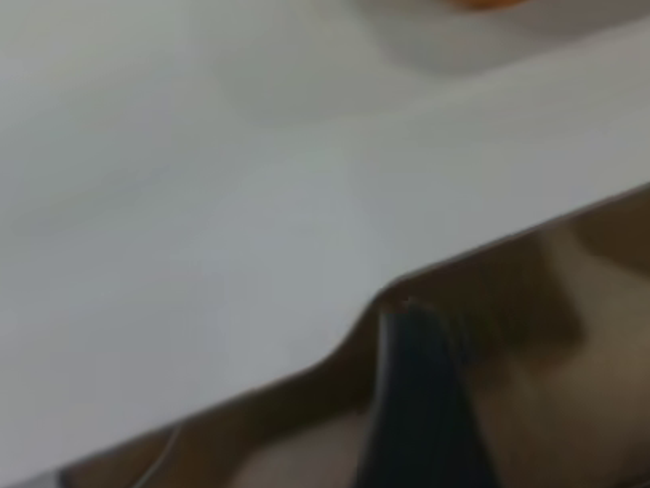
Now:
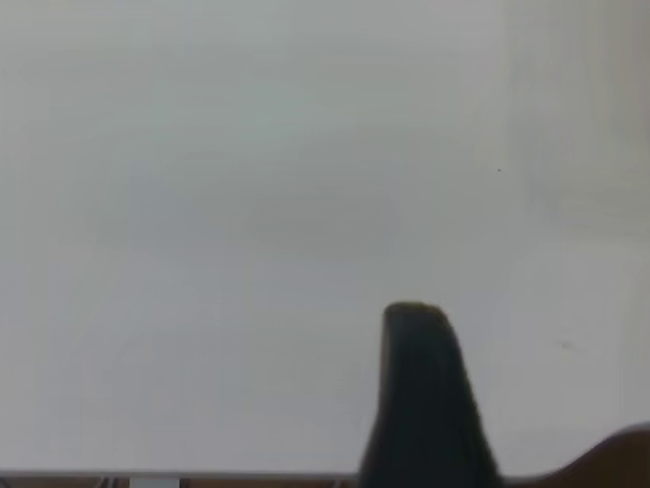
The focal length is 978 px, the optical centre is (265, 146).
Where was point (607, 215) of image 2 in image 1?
[306, 101]
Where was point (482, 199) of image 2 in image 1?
[190, 128]
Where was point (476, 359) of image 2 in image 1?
[233, 283]
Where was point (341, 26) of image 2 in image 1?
out of view
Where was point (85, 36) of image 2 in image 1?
out of view
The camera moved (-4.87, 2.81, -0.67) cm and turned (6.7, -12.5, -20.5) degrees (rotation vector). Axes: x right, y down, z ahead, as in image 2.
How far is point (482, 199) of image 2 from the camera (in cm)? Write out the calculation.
Same point in image 1: (190, 128)
Lens distortion: small
Corrected for the turn = (190, 128) rotated by (-6.7, 12.5, 20.5) degrees = (391, 254)
Parallax in x = 391 - 482 = -91 px
Pixels from centre = 391 - 265 = 126 px
Depth = (focal length * move right - pixels from centre * move ahead) / parallax = (978 * (-4.87) - 126 * (-0.67)) / (-91) = (-4762.86 - (-84.42)) / (-91) = -4678.44 / (-91) = 51.4 cm
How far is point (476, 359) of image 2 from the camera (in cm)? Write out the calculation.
Same point in image 1: (233, 283)
Lens distortion: small
Corrected for the turn = (233, 283) rotated by (-6.7, 12.5, 20.5) degrees = (377, 420)
Parallax in x = 377 - 476 = -99 px
Pixels from centre = 377 - 265 = 112 px
Depth = (focal length * move right - pixels from centre * move ahead) / parallax = (978 * (-4.87) - 112 * (-0.67)) / (-99) = (-4762.86 - (-75.04)) / (-99) = -4687.82 / (-99) = 47.4 cm
